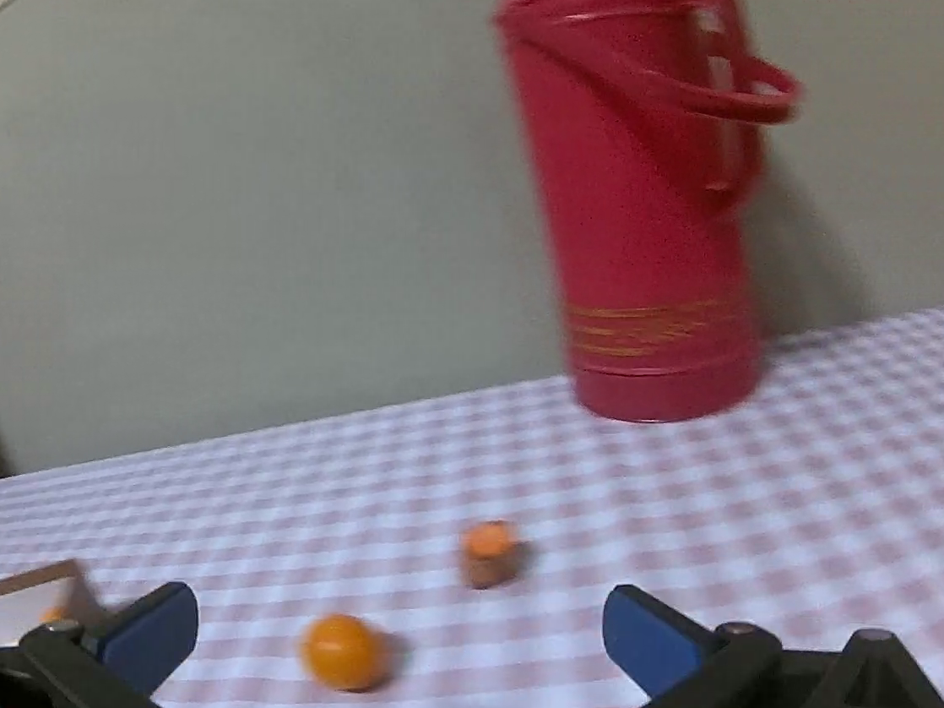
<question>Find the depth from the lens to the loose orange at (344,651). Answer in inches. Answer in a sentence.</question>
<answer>The loose orange at (344,651) lies at roughly 9.5 inches from the camera.</answer>
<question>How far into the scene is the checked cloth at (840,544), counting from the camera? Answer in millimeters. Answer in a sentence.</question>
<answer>The checked cloth at (840,544) appears at a camera distance of 240 millimeters.</answer>
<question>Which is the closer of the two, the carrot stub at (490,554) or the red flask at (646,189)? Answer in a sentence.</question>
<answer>Looking at the carrot stub at (490,554) and the red flask at (646,189), the camera sits closer to the carrot stub.</answer>
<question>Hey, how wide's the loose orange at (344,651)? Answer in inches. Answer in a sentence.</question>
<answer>Width-wise, the loose orange at (344,651) comes in at 1.4 inches.</answer>
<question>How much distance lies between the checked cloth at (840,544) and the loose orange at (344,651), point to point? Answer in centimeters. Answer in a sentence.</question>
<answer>Between the checked cloth at (840,544) and the loose orange at (344,651), the distance is 23.1 centimeters.</answer>
